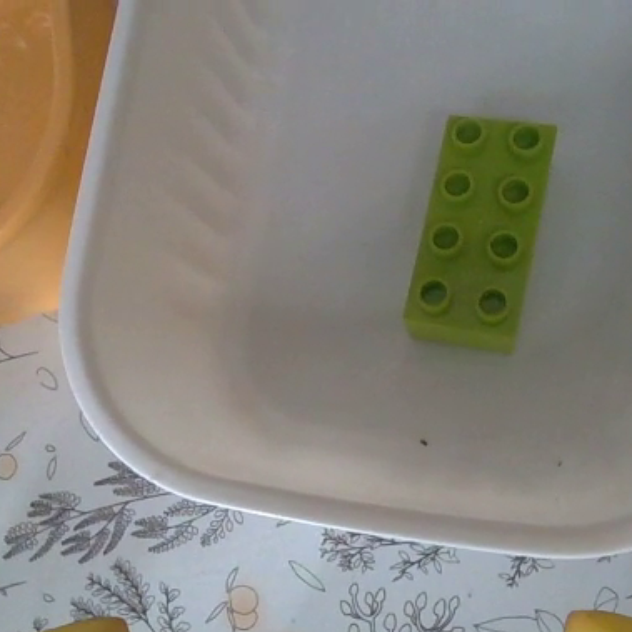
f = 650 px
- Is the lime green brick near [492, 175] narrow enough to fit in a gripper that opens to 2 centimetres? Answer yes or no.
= No.
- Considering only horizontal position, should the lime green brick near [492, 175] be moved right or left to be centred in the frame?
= left
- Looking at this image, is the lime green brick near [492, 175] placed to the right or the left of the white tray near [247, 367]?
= right
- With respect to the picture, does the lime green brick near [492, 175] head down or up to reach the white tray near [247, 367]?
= down
